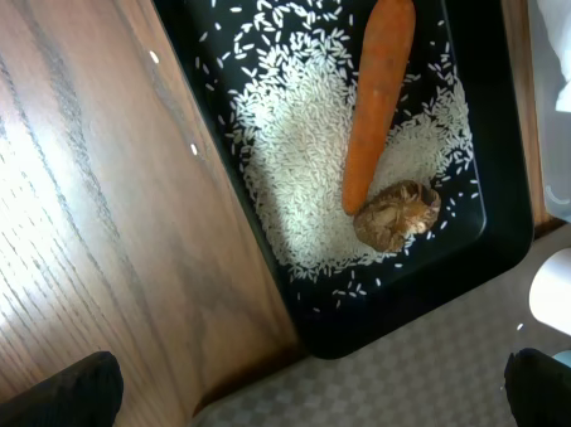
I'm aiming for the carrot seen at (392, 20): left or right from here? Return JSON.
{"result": "right"}
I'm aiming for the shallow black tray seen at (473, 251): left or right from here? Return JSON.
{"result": "right"}
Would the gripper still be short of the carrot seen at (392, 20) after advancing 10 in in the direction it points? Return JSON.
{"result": false}
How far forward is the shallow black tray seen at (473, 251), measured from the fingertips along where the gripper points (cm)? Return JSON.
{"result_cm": 21.7}
